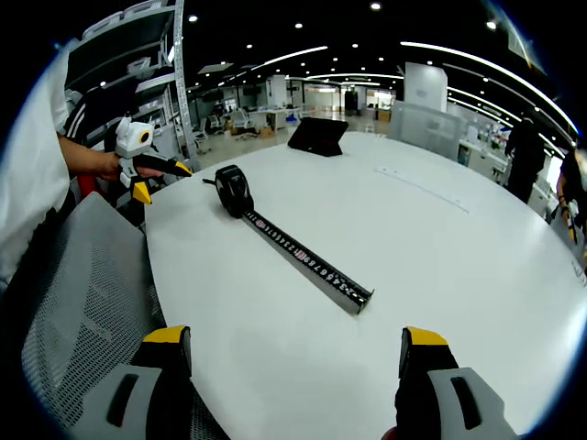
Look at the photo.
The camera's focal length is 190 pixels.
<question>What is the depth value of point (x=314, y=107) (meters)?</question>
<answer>I'd estimate 4.81 metres.</answer>
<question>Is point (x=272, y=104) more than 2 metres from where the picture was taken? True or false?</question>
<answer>True</answer>
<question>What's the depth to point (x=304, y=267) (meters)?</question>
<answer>It's 0.24 metres away.</answer>
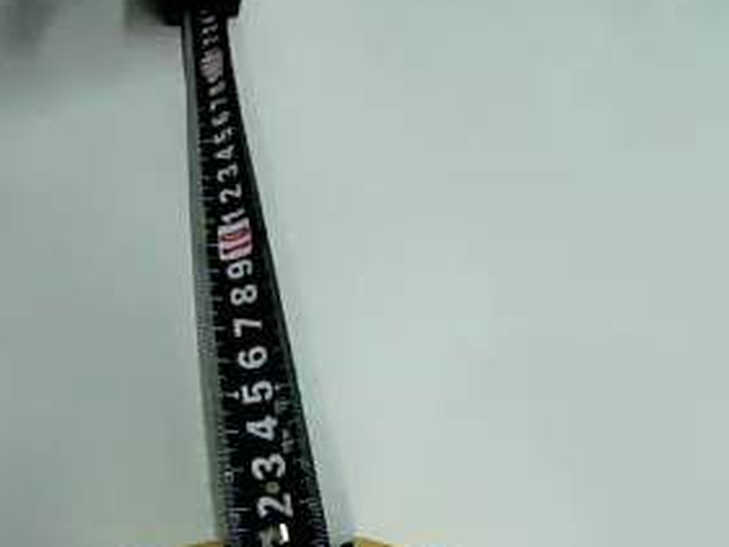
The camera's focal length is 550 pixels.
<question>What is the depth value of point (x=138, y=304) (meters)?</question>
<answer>I'd estimate 0.16 metres.</answer>
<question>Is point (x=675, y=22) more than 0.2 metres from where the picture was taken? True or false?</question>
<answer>True</answer>
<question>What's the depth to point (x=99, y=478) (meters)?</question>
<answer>It's 0.13 metres away.</answer>
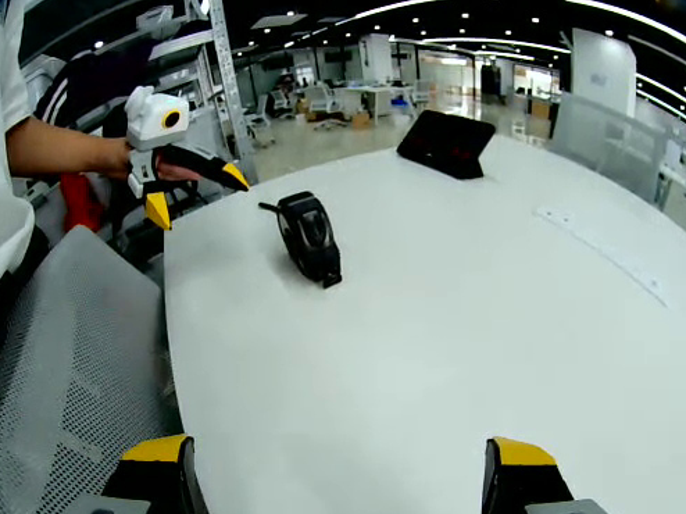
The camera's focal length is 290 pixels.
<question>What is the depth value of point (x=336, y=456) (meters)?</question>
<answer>I'd estimate 0.17 metres.</answer>
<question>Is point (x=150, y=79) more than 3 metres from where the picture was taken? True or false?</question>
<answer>False</answer>
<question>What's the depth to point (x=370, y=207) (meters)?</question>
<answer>It's 0.46 metres away.</answer>
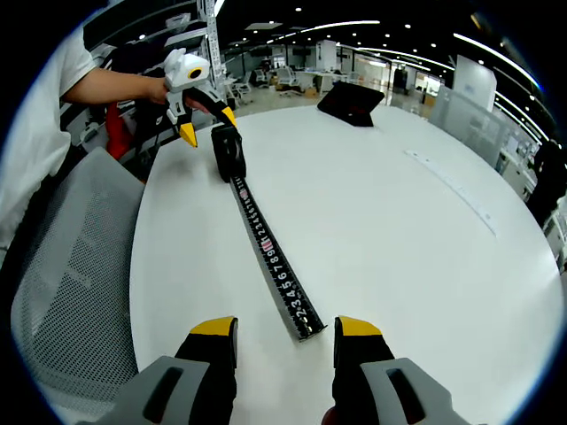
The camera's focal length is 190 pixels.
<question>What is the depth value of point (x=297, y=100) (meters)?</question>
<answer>I'd estimate 3.12 metres.</answer>
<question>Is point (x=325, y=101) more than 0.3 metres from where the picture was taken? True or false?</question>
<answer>True</answer>
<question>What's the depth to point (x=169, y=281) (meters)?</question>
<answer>It's 0.18 metres away.</answer>
